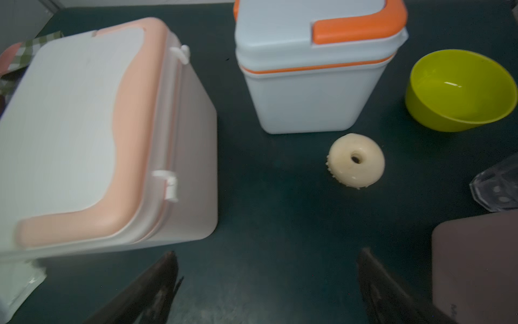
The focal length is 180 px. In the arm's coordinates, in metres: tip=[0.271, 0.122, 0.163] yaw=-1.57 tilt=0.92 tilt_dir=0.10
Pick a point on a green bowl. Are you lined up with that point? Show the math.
Green bowl: at (461, 90)
Where the gripper would land if lowered vertically: (279, 257)
Gap right in the picture ≈ 0.278 m
Gap up in the picture ≈ 0.210 m
Picture right, in the arm's axes = (cos(yaw), sin(yaw)) = (cos(-1.57), sin(-1.57)) = (0.001, -1.000)
Picture up, in the arm's axes = (-sin(yaw), cos(yaw)) = (1.000, 0.001)
Move = gap right × picture right + gap up × picture up = 0.278 × (0.001, -1.000) + 0.210 × (1.000, 0.001) = (0.210, -0.278) m
Target = tip + move = (0.271, 0.122) + (0.210, -0.278) = (0.481, -0.156) m
Length of the move = √(0.210² + (-0.278)²) = 0.348 m
Lined up (within 0.02 m)? 0.348 ≥ 0.02, so no
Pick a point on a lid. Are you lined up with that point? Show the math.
Lid: at (288, 33)
Where the gripper would land if lowered vertically: (279, 257)
Gap right in the picture ≈ 0.022 m
Gap up in the picture ≈ 0.169 m
Picture right, in the arm's axes = (cos(yaw), sin(yaw)) = (cos(-1.57), sin(-1.57)) = (0.001, -1.000)
Picture up, in the arm's axes = (-sin(yaw), cos(yaw)) = (1.000, 0.001)
Move = gap right × picture right + gap up × picture up = 0.022 × (0.001, -1.000) + 0.169 × (1.000, 0.001) = (0.169, -0.022) m
Target = tip + move = (0.271, 0.122) + (0.169, -0.022) = (0.440, 0.100) m
Length of the move = √(0.169² + (-0.022)²) = 0.170 m
Lined up (within 0.02 m)? 0.170 ≥ 0.02, so no
